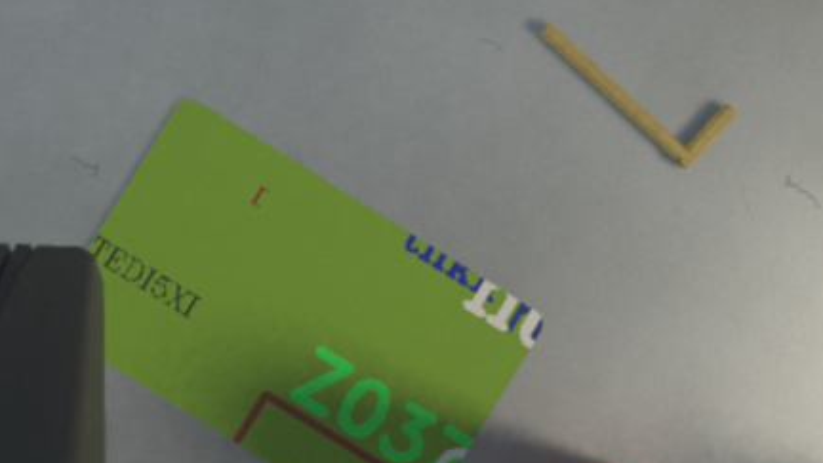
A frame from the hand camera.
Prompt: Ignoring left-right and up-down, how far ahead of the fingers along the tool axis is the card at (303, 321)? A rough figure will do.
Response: 5 cm

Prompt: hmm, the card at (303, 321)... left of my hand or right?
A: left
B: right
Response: B: right

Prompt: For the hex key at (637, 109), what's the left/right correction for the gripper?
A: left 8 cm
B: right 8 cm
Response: B: right 8 cm

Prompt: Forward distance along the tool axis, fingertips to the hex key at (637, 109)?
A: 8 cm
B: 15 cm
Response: A: 8 cm

